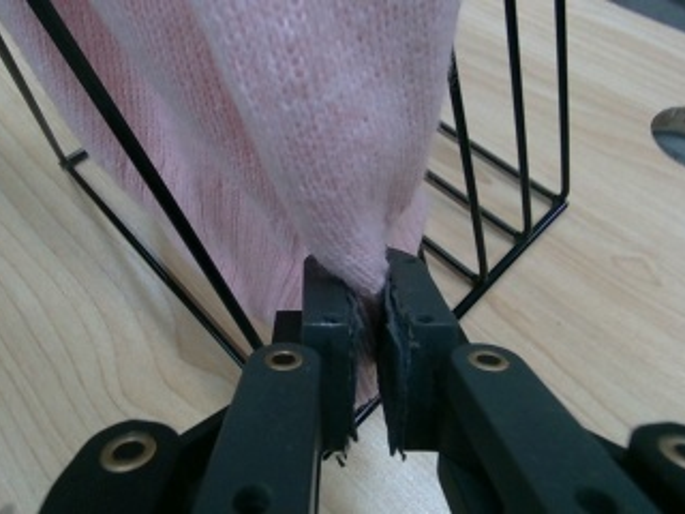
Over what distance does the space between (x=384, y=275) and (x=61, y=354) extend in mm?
150

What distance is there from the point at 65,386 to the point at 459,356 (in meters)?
0.16

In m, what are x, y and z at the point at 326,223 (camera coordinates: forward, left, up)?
(0.086, 0.003, 0.006)

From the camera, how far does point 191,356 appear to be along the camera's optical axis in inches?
7.10

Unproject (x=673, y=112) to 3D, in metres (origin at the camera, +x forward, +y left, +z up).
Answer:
(0.265, -0.183, 0.080)

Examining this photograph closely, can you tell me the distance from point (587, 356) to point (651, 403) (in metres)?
0.03

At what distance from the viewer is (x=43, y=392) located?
0.17 m

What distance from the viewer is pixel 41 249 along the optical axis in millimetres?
203

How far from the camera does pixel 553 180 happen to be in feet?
0.76

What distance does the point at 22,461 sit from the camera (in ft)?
0.52

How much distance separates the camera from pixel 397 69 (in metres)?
0.07

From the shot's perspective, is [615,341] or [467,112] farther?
[467,112]

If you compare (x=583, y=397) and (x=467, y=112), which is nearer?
(x=583, y=397)

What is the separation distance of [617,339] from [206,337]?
165mm

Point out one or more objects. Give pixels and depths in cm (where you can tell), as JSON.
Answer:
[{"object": "pink knitted hat", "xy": [296, 138], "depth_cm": 7.4}, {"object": "black wire pyramid stand", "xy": [510, 161]}]

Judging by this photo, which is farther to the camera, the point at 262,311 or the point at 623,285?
the point at 623,285

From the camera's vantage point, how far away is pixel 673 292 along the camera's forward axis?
0.20m

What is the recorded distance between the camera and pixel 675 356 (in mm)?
188
